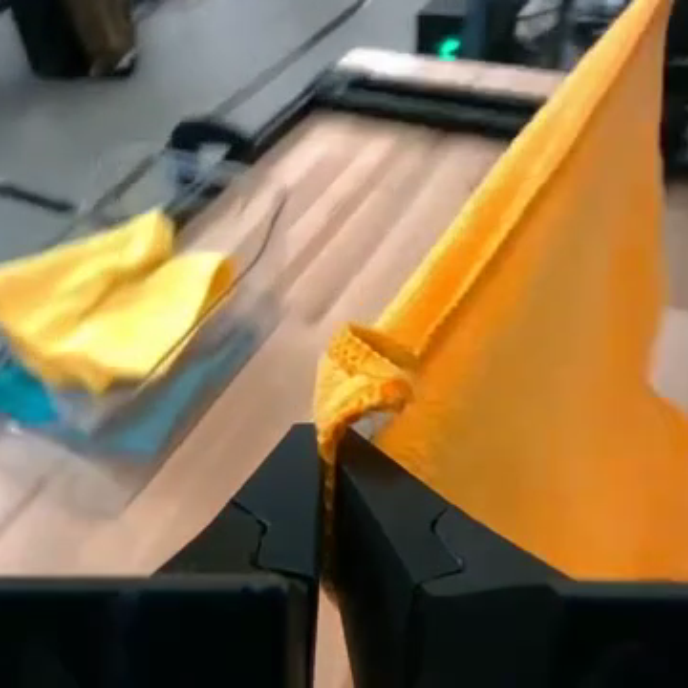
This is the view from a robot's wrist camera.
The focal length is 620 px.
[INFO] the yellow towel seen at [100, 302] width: 16.9cm.
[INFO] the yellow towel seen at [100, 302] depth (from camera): 46.1cm.
